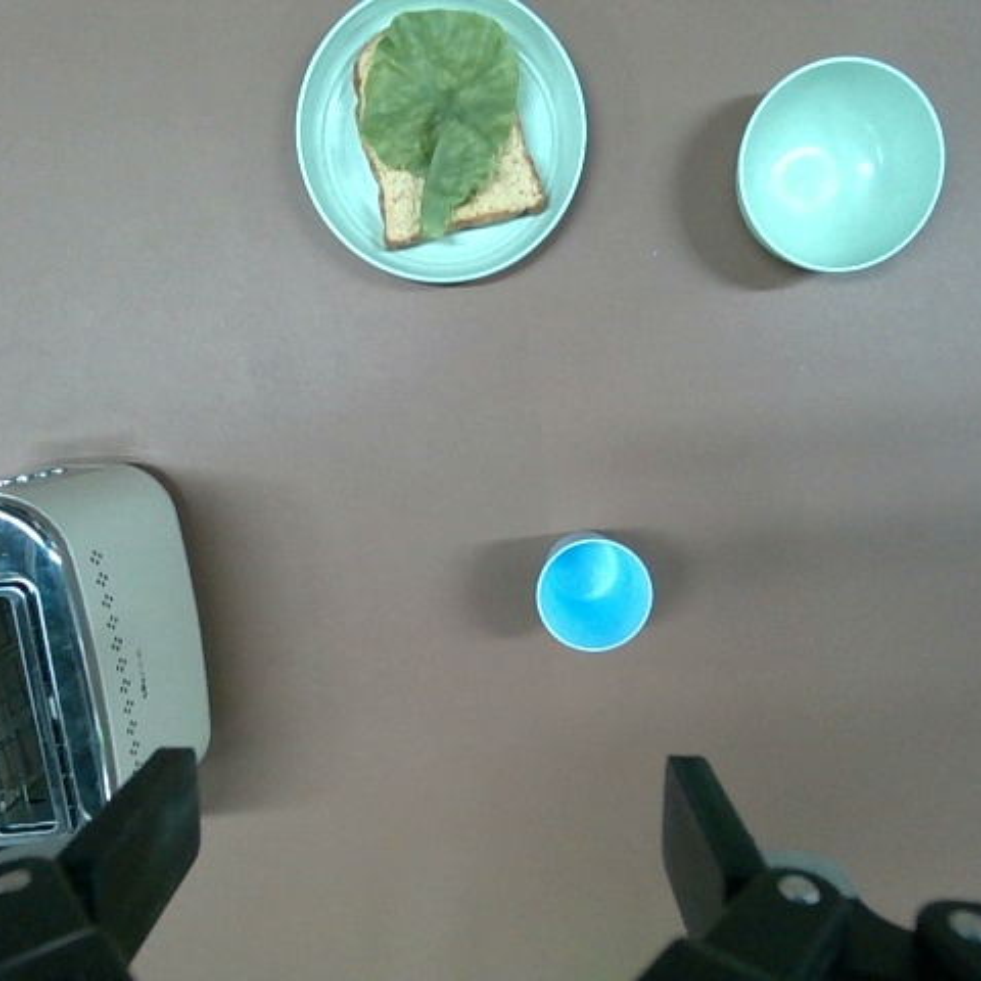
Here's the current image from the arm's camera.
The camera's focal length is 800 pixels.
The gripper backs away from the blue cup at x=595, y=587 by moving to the left.
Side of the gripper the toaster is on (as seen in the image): left
